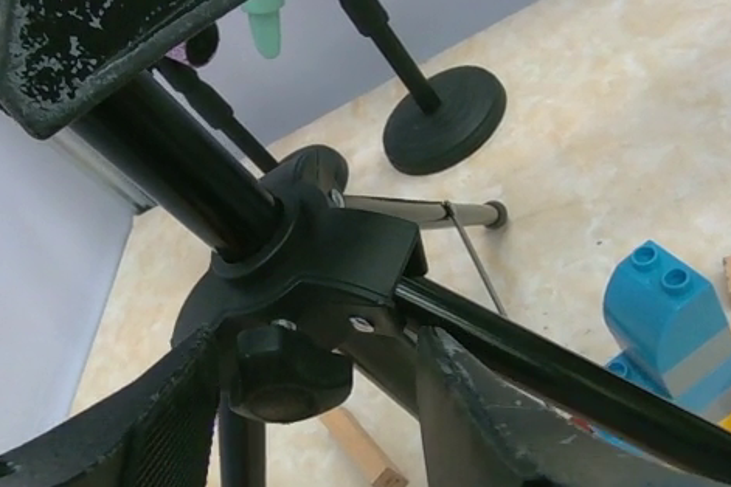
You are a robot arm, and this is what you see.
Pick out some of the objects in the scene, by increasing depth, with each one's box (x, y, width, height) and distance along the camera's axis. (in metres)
1. blue toy block: [604, 242, 127, 138]; 0.239 m
2. black round base stand: [383, 67, 123, 108]; 0.553 m

